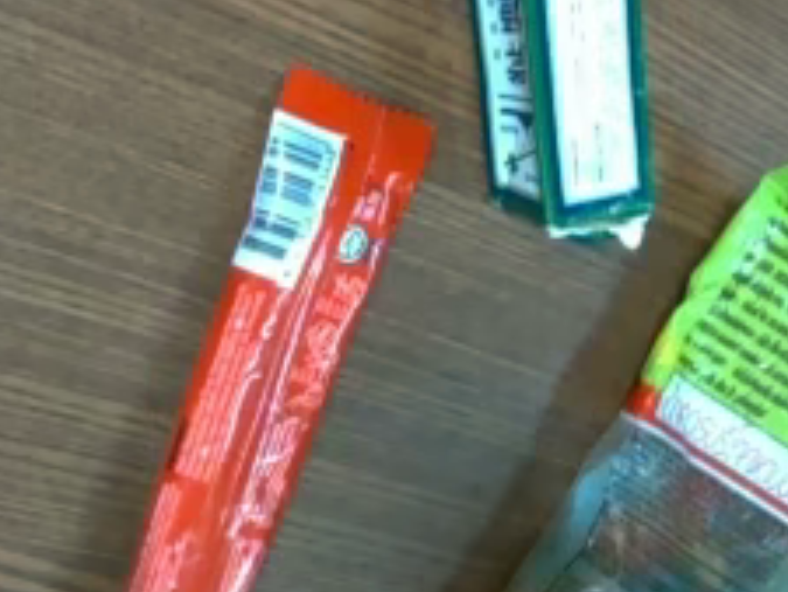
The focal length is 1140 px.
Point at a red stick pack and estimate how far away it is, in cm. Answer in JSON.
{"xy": [348, 145], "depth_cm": 23.8}
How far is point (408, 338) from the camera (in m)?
0.26
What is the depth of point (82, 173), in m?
0.22
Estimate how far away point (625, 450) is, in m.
0.27
